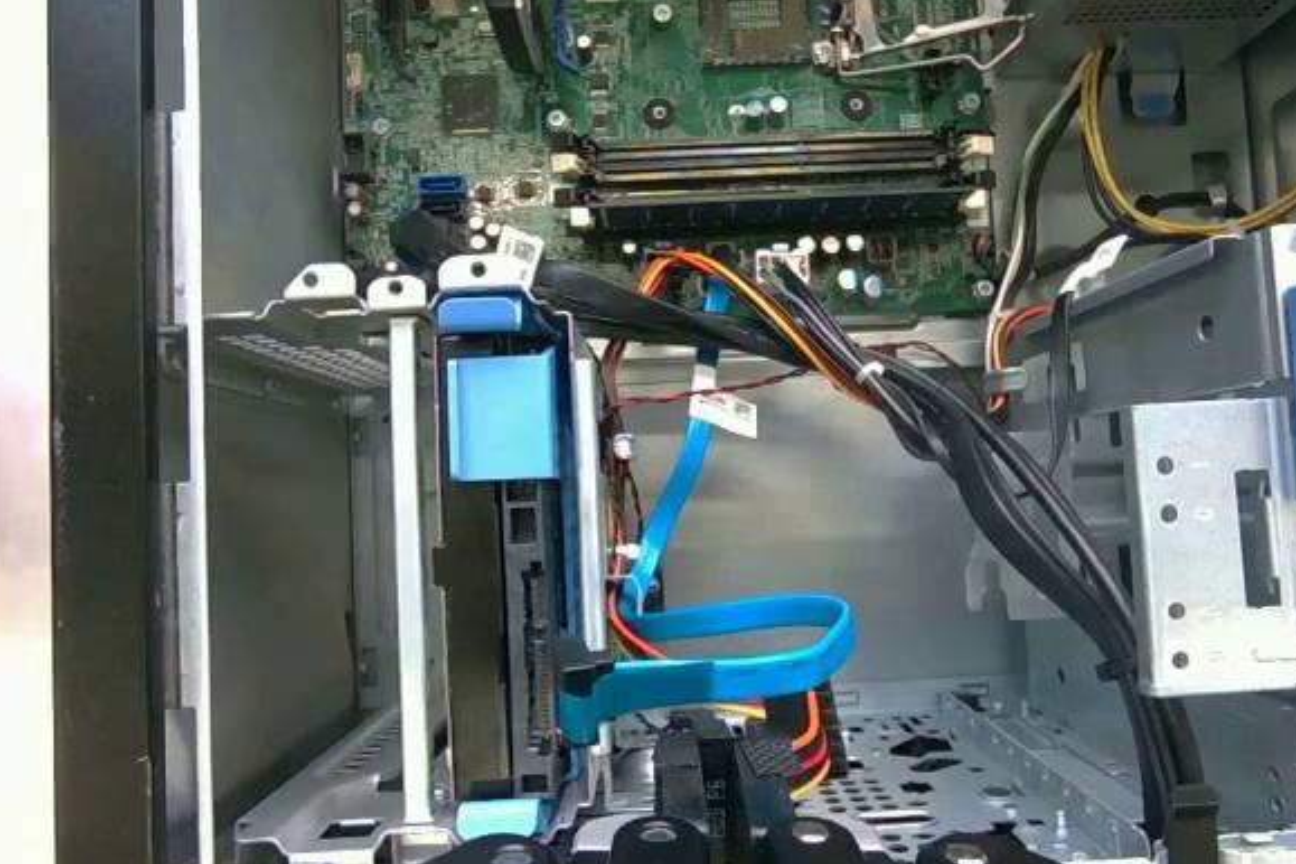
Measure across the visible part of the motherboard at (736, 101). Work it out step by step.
Physical size ≈ 24.4 cm
Edges: (345, 101), (985, 101)
Size in pixels = 985 − 345 = 640 px
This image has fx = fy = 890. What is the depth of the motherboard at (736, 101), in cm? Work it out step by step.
Depth = focal length × physical size / size in pixels = 890 × 24.4 / 640 = 33.9 cm
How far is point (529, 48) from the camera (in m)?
0.297
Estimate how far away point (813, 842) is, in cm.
11.8
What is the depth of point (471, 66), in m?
0.339
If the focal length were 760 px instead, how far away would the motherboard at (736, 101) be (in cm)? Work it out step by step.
Depth = focal length × physical size / size in pixels = 760 × 24.4 / 640 = 29.0 cm
